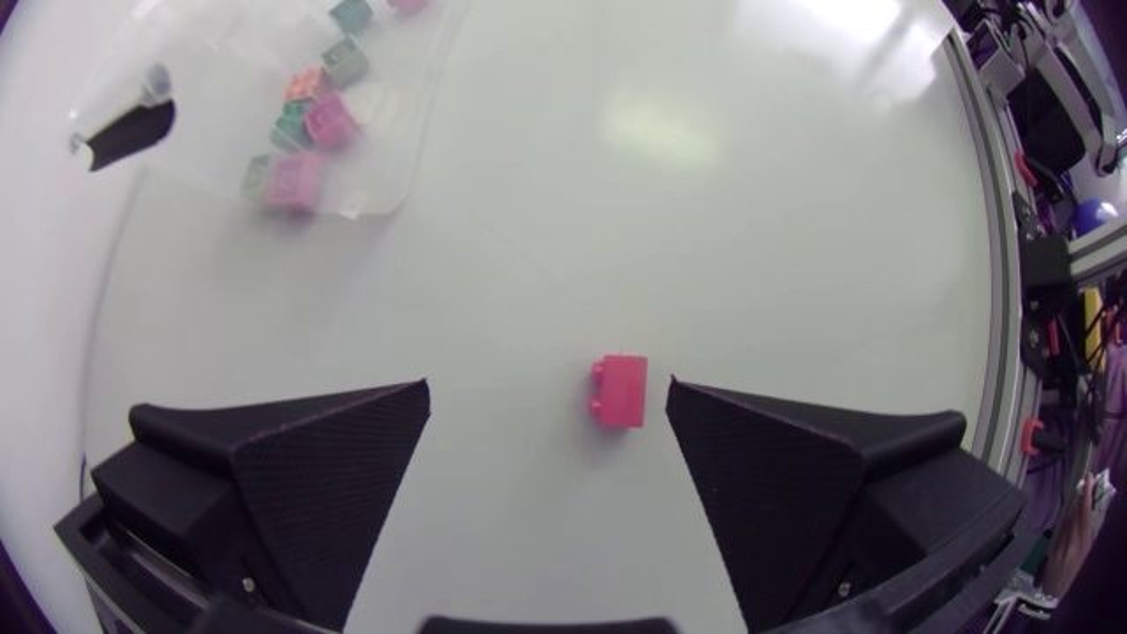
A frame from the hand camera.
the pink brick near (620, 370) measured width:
0.020 m.
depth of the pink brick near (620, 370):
0.169 m.
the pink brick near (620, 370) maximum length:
0.031 m.
